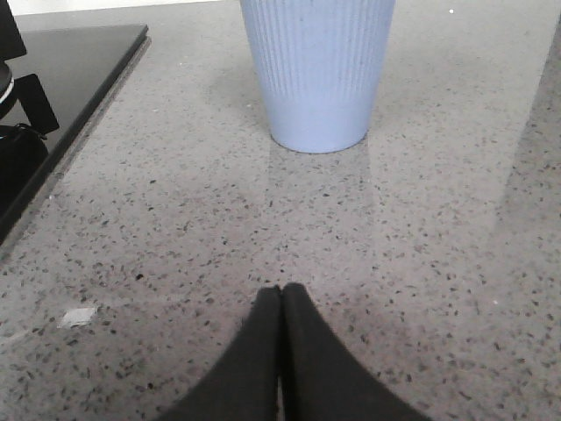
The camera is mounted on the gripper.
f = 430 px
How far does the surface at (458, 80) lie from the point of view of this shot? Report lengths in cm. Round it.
about 29 cm
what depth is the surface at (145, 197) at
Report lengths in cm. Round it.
about 21 cm
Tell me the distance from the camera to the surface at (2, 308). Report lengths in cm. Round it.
about 16 cm
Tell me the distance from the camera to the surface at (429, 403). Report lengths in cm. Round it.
about 12 cm
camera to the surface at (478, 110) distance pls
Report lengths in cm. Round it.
about 26 cm
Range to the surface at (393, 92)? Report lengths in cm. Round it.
about 29 cm
